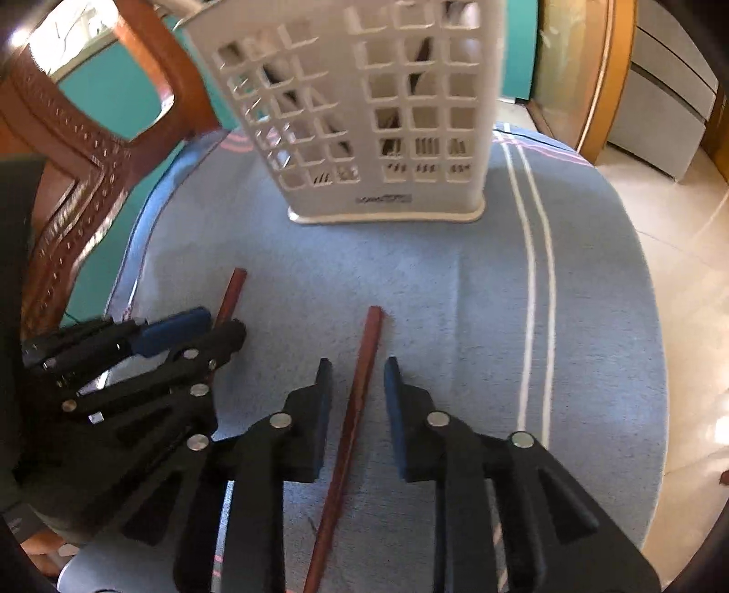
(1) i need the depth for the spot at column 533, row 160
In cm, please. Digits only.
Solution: 16.8
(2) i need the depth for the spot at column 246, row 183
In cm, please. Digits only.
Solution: 21.5
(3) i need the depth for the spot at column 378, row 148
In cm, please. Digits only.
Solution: 12.7
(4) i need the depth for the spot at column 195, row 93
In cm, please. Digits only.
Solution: 18.4
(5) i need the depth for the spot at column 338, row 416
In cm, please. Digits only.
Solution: 12.3
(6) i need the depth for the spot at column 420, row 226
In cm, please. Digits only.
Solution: 16.6
